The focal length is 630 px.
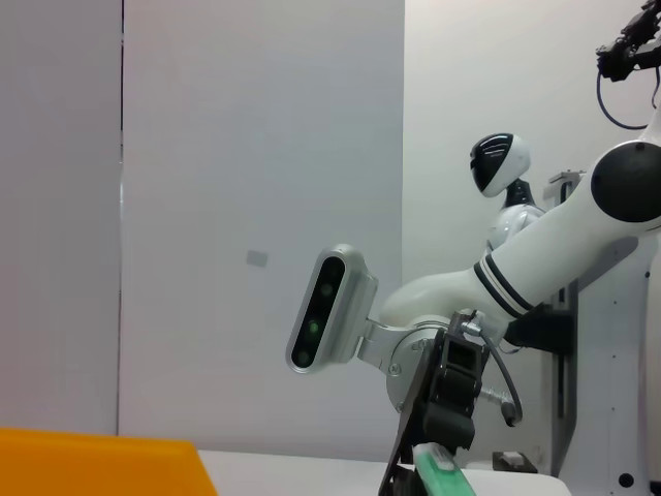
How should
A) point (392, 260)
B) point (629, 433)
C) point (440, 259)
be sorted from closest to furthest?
point (392, 260) → point (629, 433) → point (440, 259)

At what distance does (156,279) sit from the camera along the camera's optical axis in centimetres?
89.9

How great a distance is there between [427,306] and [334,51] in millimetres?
428

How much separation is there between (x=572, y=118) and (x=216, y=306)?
1.988 meters

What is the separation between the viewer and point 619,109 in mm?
2393

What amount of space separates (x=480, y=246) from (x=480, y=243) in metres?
0.012

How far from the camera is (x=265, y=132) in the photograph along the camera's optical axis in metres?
0.886

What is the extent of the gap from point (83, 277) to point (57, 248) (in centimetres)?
5.4

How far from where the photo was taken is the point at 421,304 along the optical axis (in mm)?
620

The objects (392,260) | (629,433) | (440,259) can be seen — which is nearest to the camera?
(392,260)

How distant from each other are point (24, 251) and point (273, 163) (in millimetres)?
360

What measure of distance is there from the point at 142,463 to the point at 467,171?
2153 millimetres

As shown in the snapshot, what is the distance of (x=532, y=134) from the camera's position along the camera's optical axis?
245.2 centimetres

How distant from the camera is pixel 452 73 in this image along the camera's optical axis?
2.471 metres

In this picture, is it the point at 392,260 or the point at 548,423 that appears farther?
the point at 548,423

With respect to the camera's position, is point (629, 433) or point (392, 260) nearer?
point (392, 260)

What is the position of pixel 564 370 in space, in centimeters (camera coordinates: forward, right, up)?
(199.0, 75.3, -37.6)

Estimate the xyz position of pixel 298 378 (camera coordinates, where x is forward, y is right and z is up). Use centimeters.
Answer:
(88.0, -3.5, -17.9)

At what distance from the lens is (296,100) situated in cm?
88.1

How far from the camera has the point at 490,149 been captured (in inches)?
83.93

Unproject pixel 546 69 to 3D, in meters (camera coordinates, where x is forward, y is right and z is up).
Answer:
(2.440, 0.855, 0.696)

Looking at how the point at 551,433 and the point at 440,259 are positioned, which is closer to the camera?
the point at 551,433

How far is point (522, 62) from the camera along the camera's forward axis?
2.447 meters
